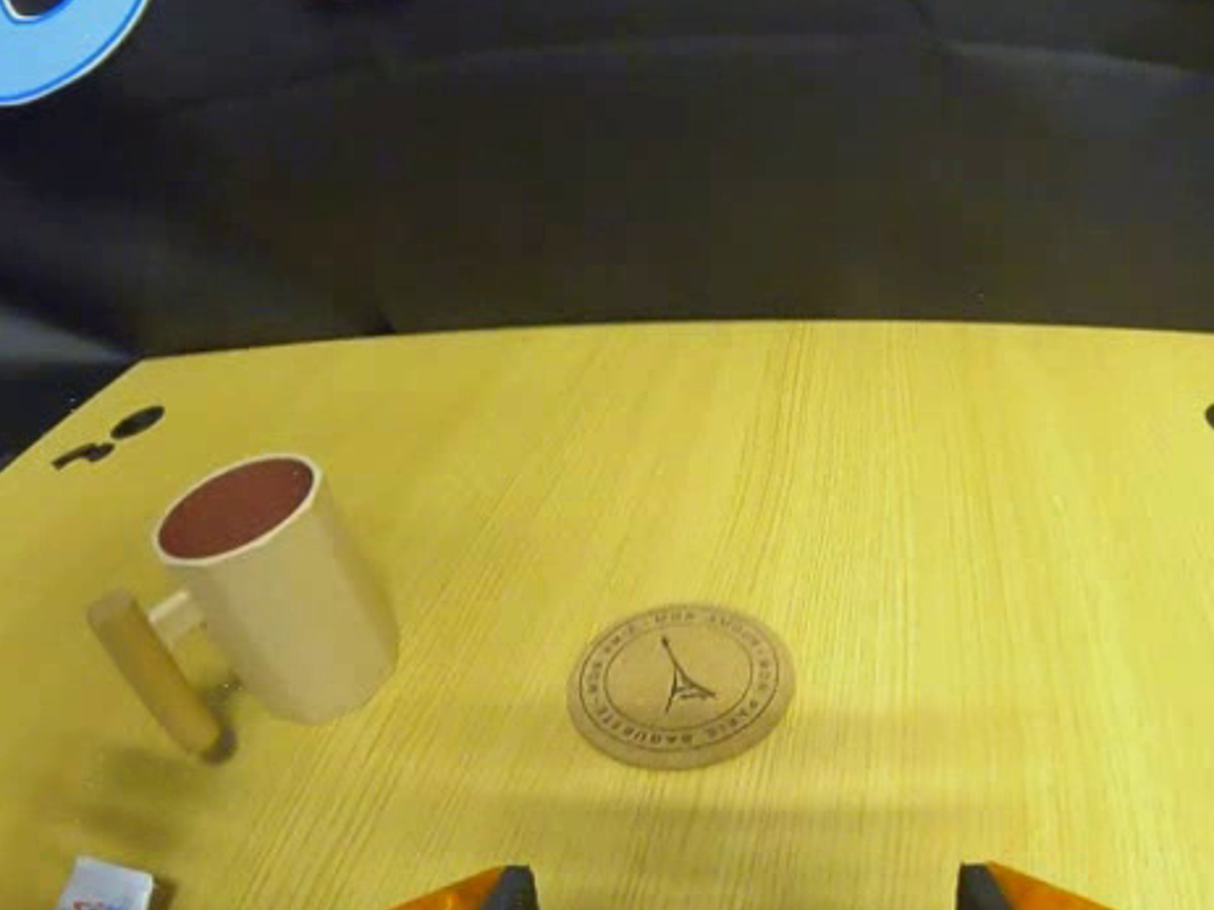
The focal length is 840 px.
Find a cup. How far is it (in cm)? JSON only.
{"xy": [274, 578], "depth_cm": 28.0}
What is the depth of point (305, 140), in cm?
48.3
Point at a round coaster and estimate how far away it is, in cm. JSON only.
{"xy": [680, 683], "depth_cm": 32.0}
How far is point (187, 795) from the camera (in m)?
0.28
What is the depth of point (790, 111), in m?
0.46
